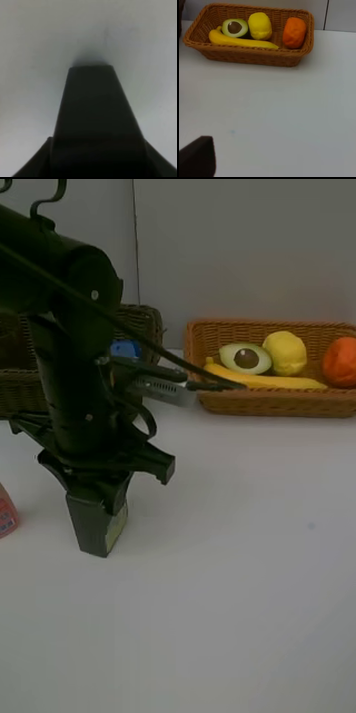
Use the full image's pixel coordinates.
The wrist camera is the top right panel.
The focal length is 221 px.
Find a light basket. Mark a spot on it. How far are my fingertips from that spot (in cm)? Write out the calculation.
Where the fingertips would meet: pixel (305, 146), depth ≈ 12.0 cm
Light basket: pixel (249, 59), depth ≈ 53.5 cm
Ahead = object depth - fingertip depth = 53.5 - 12.0 = 41.5 cm
Right of the fingertips ≈ -11.8 cm
Down from the fingertips ≈ -10.3 cm
Straight-line distance = sqrt(ahead^2 + right^2 + down^2) = sqrt(41.5^2 + (-11.8)^2 + (-10.3)^2) = 44.4 cm
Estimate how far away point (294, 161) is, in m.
0.390
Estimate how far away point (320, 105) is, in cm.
48.0
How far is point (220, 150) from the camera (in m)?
0.399
